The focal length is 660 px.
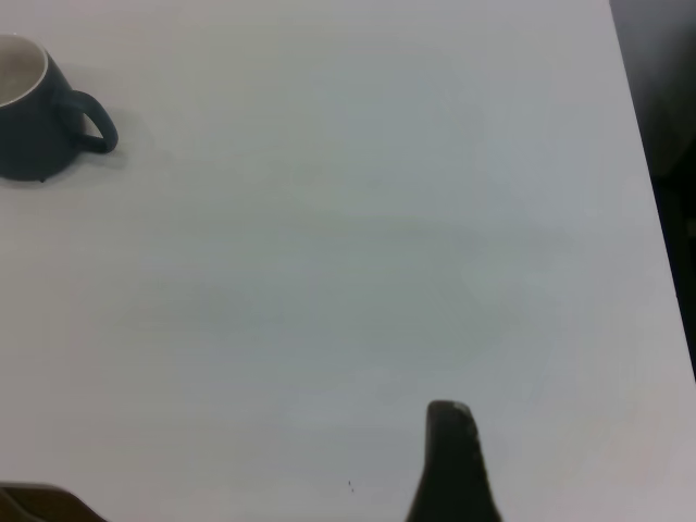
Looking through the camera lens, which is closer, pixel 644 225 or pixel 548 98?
pixel 644 225

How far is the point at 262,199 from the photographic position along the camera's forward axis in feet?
1.82

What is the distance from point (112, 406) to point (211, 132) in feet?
0.82

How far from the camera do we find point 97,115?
0.52 m

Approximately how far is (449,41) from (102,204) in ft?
1.17

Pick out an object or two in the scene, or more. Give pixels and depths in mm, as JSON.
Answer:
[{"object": "grey cup", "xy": [32, 121], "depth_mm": 490}]

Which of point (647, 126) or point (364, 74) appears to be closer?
point (364, 74)

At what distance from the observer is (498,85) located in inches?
24.32

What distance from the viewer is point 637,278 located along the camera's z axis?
1.738 feet

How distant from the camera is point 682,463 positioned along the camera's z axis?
0.47m

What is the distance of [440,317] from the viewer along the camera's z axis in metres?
0.51

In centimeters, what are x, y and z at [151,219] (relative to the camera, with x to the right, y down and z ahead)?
(-15.6, -3.9, 54.3)

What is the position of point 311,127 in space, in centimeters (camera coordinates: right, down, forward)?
(-2.7, -12.4, 59.0)

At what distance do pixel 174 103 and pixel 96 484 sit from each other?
0.33 metres

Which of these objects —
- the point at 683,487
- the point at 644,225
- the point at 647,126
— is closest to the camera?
the point at 683,487

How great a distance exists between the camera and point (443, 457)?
10.3 cm

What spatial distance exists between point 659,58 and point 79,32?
689 millimetres

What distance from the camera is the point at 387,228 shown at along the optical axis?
0.55 meters
